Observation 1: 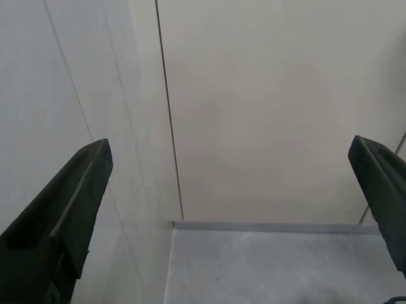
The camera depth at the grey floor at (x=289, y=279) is 73.3 centimeters.
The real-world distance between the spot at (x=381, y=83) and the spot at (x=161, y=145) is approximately 39.9 centimeters.
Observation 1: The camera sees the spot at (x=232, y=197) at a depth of 71.1 centimeters.
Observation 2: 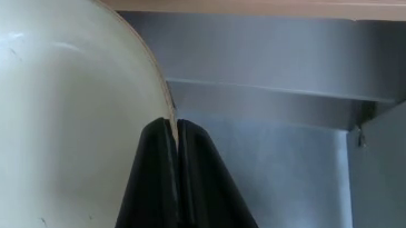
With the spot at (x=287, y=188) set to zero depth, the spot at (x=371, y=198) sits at -30.9 centimeters.
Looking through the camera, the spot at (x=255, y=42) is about 56.2 centimeters away.
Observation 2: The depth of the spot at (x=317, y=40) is 55.0 centimeters.
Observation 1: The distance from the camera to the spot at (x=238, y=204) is 72.9 centimeters.
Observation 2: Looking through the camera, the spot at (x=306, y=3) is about 21.0 centimeters away.
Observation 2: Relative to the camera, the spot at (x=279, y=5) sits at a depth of 21.2 centimeters.
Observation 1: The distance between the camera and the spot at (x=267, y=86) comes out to 53.3 centimeters.
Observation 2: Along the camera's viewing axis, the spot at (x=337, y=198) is 91.8 centimeters out.
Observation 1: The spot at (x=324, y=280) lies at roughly 73.1 centimeters from the camera.
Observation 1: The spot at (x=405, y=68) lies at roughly 49.8 centimeters from the camera.
